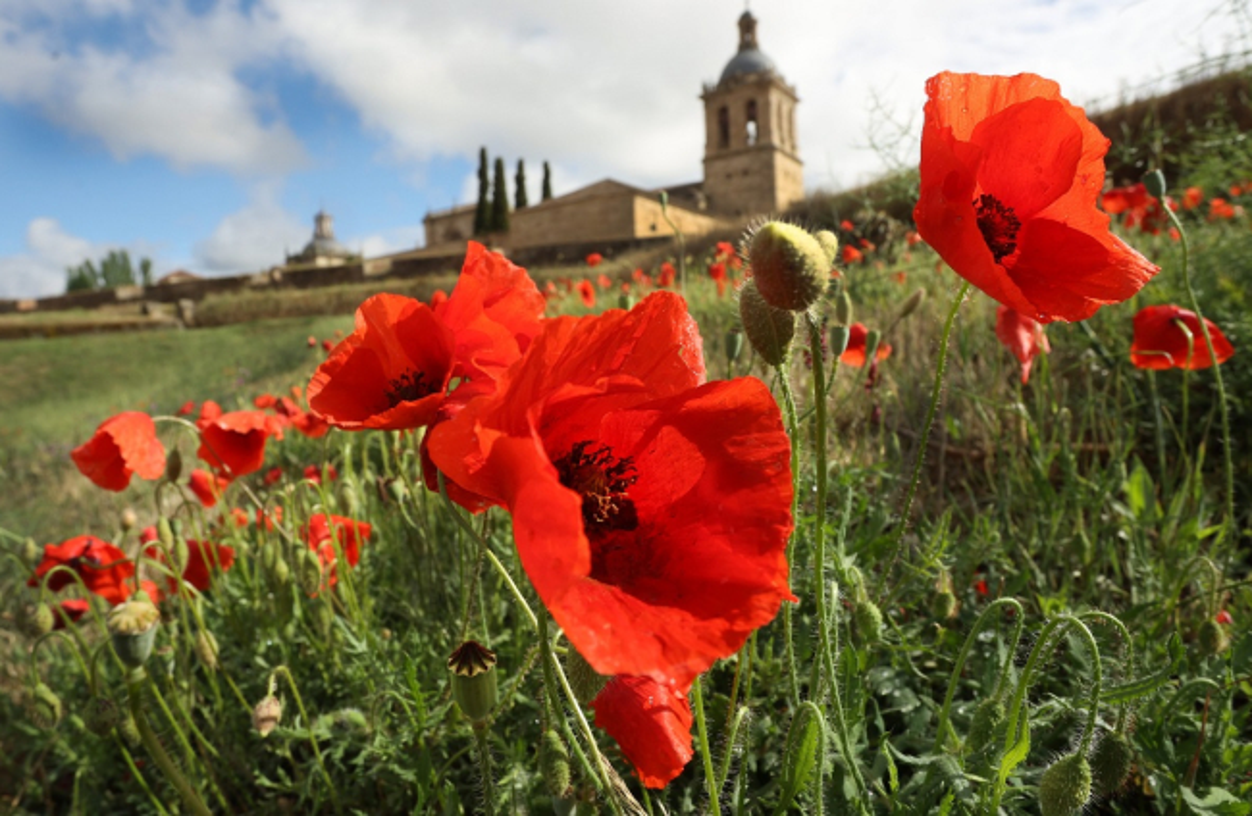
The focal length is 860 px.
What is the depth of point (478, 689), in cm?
19.1
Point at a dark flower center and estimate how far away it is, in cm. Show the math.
Position in the image: (599, 487)
Edges: (576, 443), (625, 530)
Size in the image = √((625 - 576)² + (530 - 443)²) = 100 px
True size ≈ 2.1 cm
Distance from the camera = focal length × true size / size in the image = 860 × 2.1 / 100 = 18.1 cm
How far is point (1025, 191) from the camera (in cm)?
22.4
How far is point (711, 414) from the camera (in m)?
0.172
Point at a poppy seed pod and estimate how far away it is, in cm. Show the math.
Position in the image: (788, 266)
Edges: (763, 226), (811, 305)
Size in the image = √((811 - 763)² + (305 - 226)²) = 92 px
True size ≈ 1.8 cm
Distance from the camera = focal length × true size / size in the image = 860 × 1.8 / 92 = 16.8 cm
